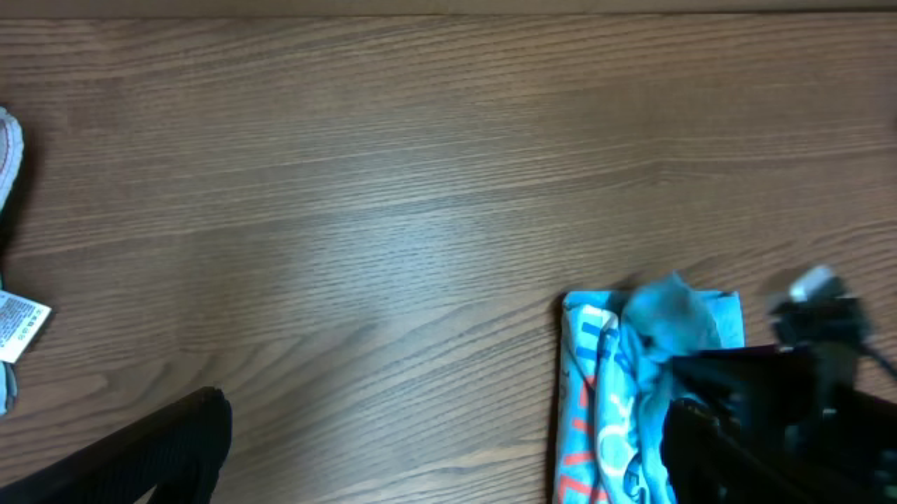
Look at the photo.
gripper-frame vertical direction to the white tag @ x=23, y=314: down
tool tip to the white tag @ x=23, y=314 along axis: 161 millimetres
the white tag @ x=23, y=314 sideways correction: left 262 millimetres
